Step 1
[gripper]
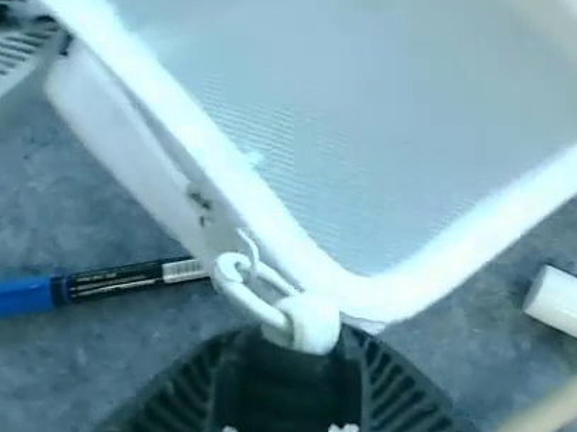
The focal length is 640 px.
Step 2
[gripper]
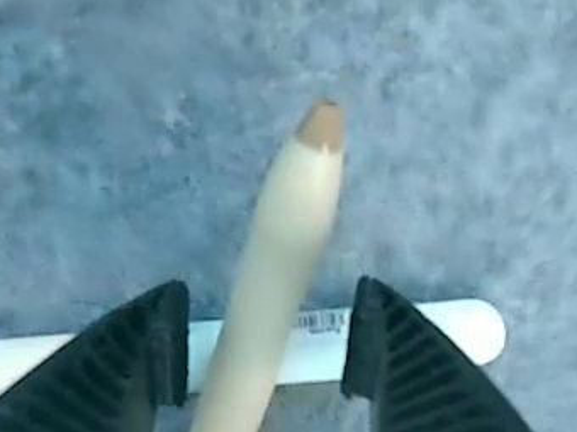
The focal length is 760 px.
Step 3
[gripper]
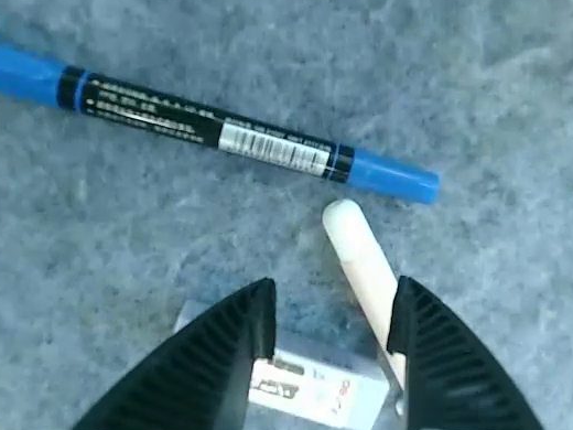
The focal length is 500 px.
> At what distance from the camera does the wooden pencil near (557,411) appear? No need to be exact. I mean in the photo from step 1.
It's roughly 21 centimetres from the lens.
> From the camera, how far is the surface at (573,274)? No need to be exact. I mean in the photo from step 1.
It's 24 centimetres away.
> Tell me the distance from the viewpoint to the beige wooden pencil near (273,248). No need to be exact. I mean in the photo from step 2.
The camera is 11 centimetres from the beige wooden pencil near (273,248).
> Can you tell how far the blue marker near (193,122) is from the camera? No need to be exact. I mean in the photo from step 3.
It's roughly 13 centimetres from the lens.
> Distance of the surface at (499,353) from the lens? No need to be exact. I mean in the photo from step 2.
The camera is 14 centimetres from the surface at (499,353).
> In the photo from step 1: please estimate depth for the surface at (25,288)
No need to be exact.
Around 23 centimetres.
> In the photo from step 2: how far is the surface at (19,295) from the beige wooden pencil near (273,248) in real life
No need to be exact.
I get 6 centimetres.
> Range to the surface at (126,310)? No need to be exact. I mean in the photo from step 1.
The depth is 24 centimetres.
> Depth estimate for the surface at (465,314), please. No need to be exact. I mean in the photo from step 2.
Roughly 13 centimetres.
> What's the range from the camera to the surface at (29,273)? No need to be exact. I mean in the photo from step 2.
Approximately 14 centimetres.
